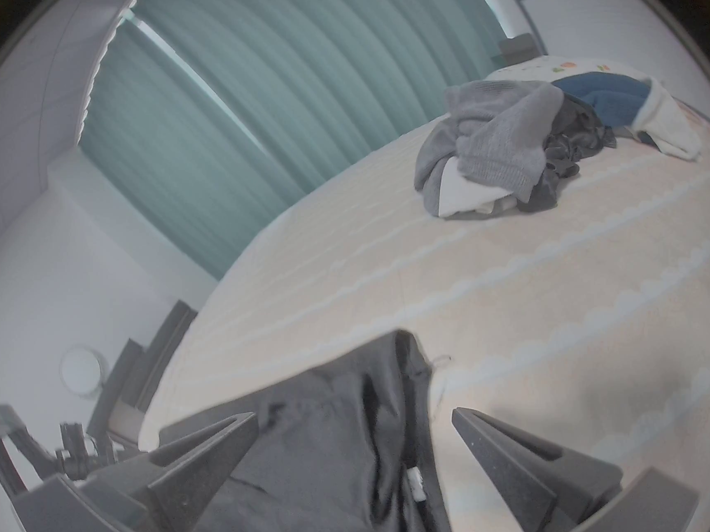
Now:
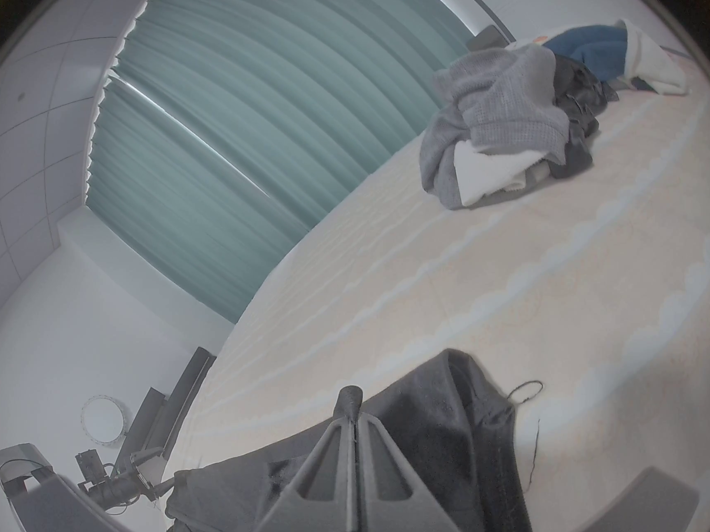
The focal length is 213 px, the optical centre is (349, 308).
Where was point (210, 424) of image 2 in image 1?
[195, 373]
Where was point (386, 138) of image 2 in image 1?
[396, 117]
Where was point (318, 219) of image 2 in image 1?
[315, 186]
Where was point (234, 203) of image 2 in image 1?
[231, 159]
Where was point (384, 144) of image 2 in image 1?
[393, 123]
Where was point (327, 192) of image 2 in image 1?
[327, 160]
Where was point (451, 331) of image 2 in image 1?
[405, 315]
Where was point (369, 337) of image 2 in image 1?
[346, 310]
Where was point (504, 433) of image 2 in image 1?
[423, 384]
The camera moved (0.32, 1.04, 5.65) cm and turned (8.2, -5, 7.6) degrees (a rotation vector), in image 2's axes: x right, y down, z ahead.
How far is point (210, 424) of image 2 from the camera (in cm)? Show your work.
Match in image 1: (195, 373)
Lens distortion: too large to triangulate
Estimated depth: about 42.5 cm
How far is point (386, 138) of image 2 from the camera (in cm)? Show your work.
Match in image 1: (396, 117)
Lens distortion: too large to triangulate
Estimated depth: about 105.7 cm
